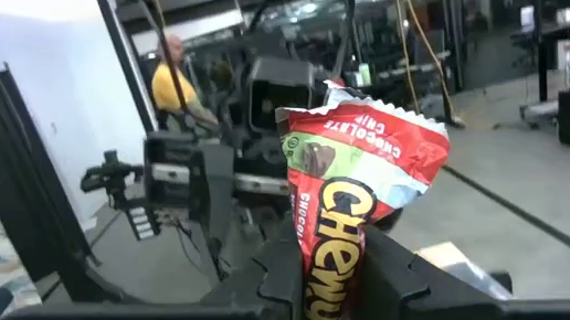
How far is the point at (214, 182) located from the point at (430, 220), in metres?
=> 2.71 m
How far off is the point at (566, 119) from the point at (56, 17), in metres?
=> 4.95 m
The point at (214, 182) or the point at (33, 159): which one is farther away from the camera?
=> the point at (33, 159)
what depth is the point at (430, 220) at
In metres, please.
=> 2.65 m
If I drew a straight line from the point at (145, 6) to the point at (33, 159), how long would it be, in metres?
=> 2.02 m
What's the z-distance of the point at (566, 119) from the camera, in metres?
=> 3.17 m
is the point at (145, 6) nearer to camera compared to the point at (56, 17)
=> yes
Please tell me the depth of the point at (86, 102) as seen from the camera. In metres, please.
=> 3.86 m
